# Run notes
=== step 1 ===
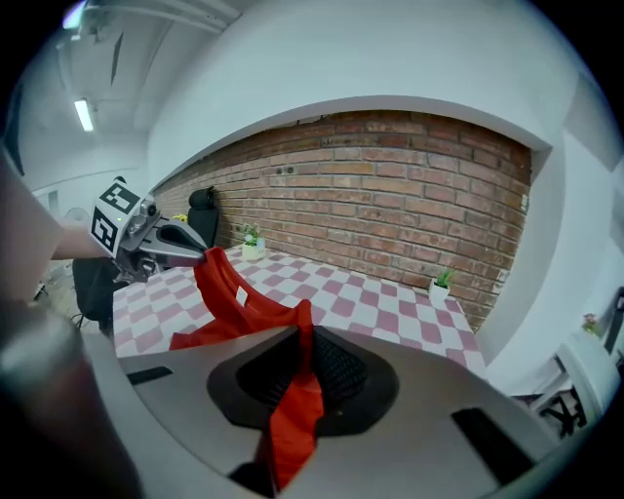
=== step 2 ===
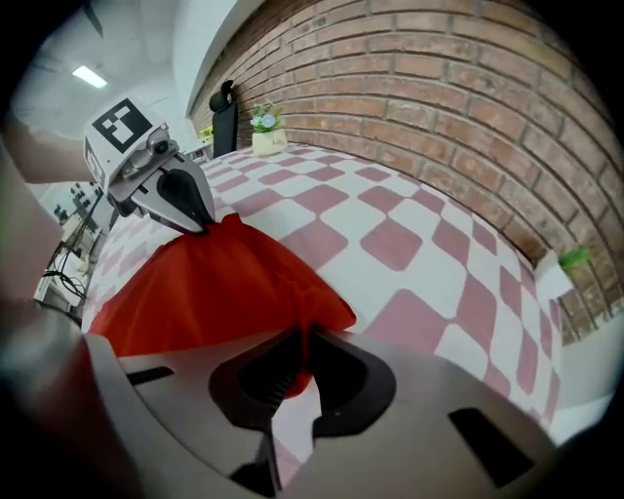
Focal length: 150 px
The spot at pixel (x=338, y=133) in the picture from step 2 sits 0.38 metres from the camera.
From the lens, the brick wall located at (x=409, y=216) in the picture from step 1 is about 0.48 metres away.
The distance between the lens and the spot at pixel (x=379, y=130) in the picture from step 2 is 0.29 metres.
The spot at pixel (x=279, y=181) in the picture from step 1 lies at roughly 0.71 metres from the camera.
